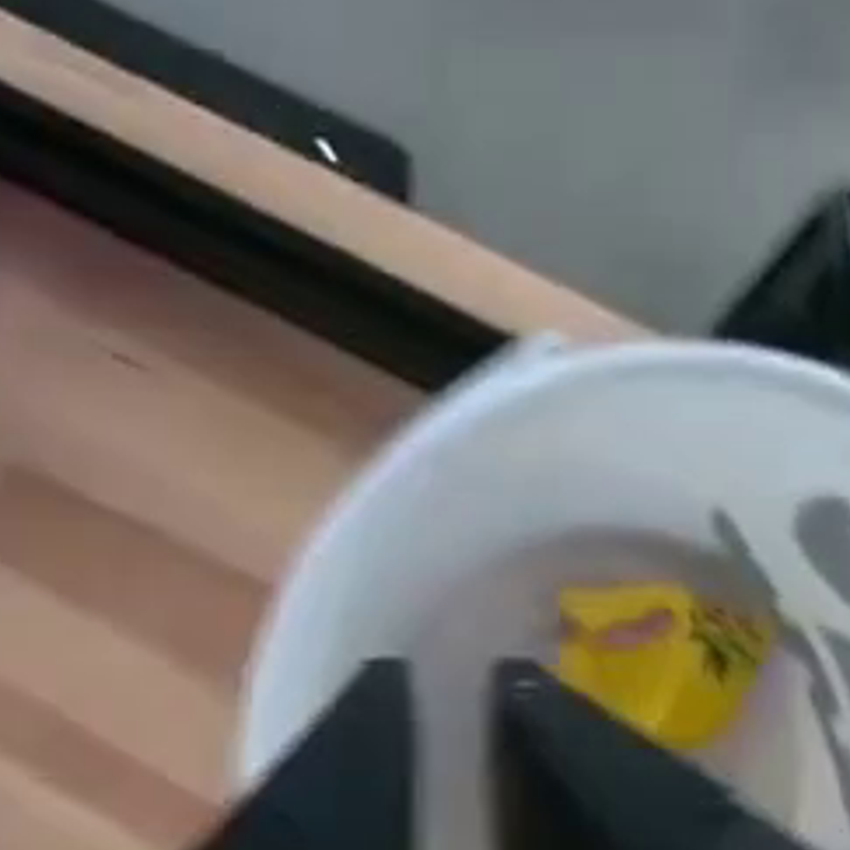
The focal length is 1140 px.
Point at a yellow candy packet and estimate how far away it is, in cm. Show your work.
Position in the image: (666, 652)
Edges: (564, 629), (746, 692)
Apparent span = √((746 - 564)² + (692 - 629)²) = 193 px
Actual span ≈ 5.0 cm
Depth = focal length · actual span / apparent span = 1140 · 5.0 / 193 = 29.5 cm
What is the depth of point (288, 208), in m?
0.303
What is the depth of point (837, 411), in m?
0.190
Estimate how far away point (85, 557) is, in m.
0.307
